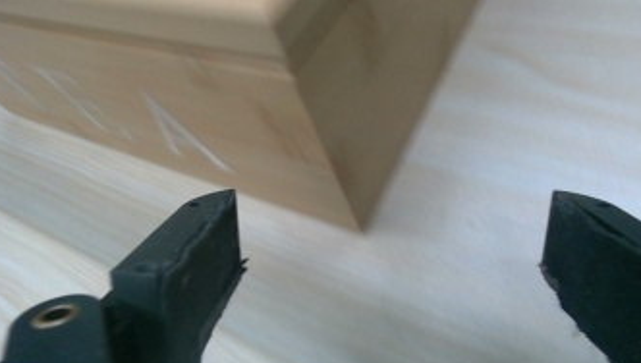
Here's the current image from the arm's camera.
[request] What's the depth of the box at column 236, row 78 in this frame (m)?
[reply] Looks like 0.101 meters.
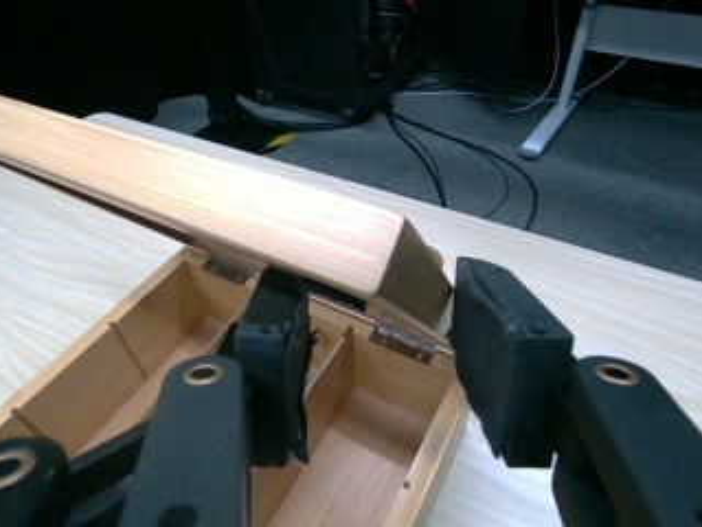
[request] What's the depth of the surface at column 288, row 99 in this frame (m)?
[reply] Looks like 1.828 meters.
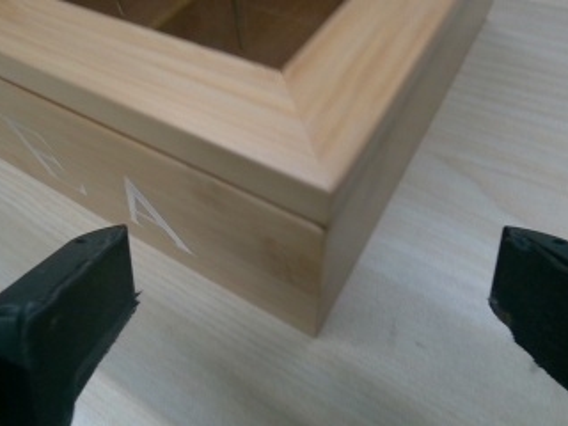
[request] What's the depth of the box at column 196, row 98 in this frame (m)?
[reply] Looks like 0.081 meters.
